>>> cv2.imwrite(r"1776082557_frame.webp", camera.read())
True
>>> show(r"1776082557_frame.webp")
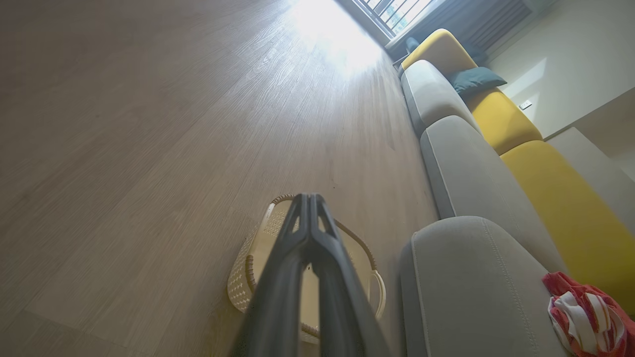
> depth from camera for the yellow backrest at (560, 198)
133.1 cm or so.
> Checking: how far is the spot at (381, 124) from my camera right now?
I'd estimate 157.8 cm.
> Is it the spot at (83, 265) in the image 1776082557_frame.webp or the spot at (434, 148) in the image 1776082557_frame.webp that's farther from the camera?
The spot at (434, 148) in the image 1776082557_frame.webp lies farther out.
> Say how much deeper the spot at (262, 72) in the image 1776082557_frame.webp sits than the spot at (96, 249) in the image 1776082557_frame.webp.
About 63.2 cm.
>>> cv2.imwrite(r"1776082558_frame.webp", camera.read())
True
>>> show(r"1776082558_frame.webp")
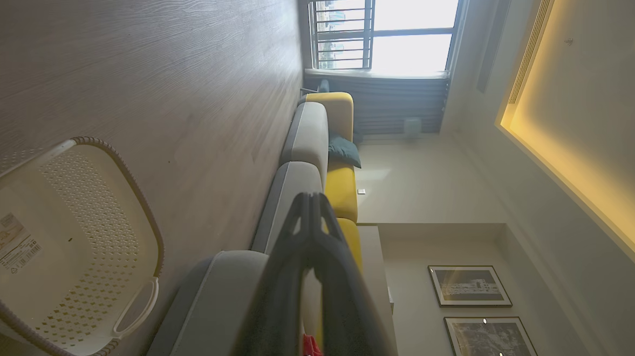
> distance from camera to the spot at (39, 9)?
It's roughly 40.9 cm from the lens.
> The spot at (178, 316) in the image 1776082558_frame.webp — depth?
Approximately 66.7 cm.
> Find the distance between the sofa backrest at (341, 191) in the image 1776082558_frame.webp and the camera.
Estimated at 247.5 cm.
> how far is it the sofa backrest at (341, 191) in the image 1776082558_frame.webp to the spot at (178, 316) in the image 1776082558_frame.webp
It's about 190.9 cm.
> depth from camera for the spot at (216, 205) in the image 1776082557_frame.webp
Its depth is about 57.1 cm.
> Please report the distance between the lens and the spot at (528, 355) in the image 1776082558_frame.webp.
The camera is 186.4 cm from the spot at (528, 355) in the image 1776082558_frame.webp.
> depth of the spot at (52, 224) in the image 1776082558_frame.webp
The spot at (52, 224) in the image 1776082558_frame.webp sits about 43.3 cm away.
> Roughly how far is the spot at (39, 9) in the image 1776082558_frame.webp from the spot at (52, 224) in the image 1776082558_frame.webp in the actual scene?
Just about 37.1 cm.
